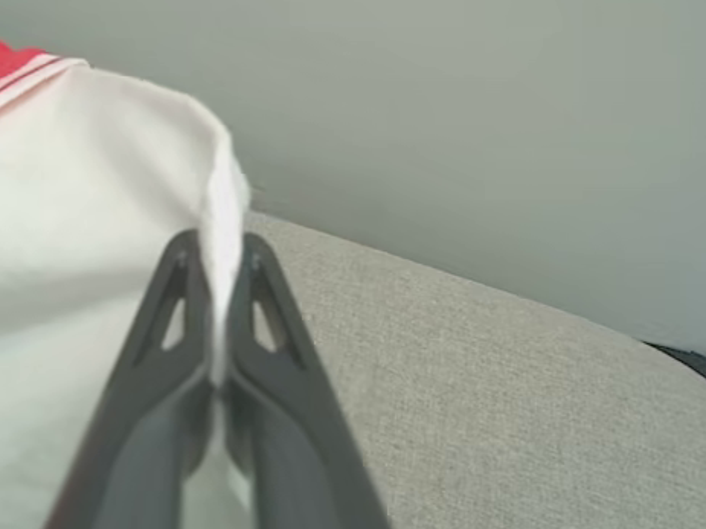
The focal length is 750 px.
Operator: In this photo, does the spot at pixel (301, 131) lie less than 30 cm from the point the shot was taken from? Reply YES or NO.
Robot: NO.
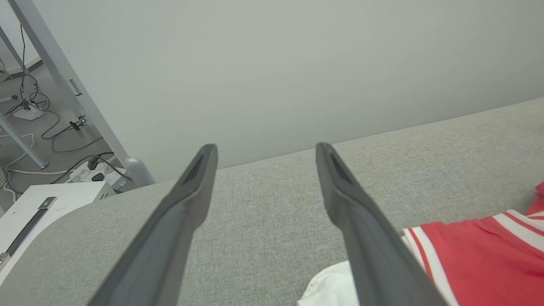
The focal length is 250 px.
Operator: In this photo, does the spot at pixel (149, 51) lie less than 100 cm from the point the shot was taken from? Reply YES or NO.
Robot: YES.
